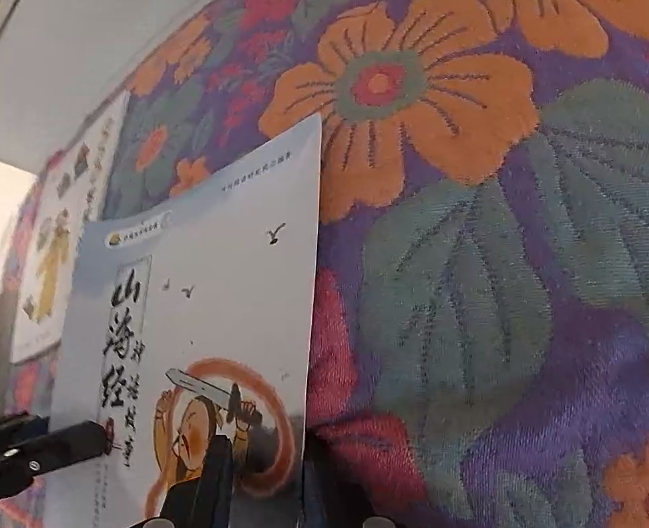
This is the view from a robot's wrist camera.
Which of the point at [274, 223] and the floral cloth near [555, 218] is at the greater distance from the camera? the point at [274, 223]
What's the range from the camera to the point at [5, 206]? 1433 millimeters
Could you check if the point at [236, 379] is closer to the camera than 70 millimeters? no
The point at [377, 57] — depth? 152 millimeters
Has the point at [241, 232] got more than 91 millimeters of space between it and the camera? yes
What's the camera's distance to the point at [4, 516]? 240 millimeters
